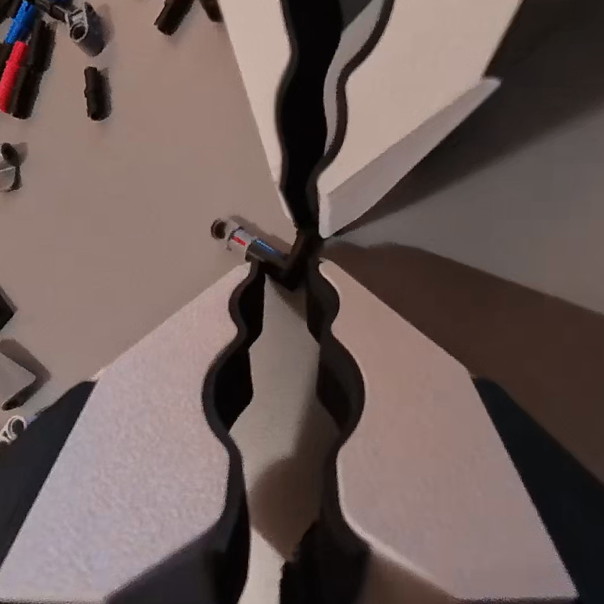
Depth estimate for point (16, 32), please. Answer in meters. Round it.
About 0.20m
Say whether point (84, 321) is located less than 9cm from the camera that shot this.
No
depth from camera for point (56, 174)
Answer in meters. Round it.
About 0.19m
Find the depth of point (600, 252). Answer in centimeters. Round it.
About 13cm
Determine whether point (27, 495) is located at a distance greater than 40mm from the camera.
Yes
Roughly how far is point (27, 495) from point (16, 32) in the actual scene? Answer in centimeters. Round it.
About 18cm
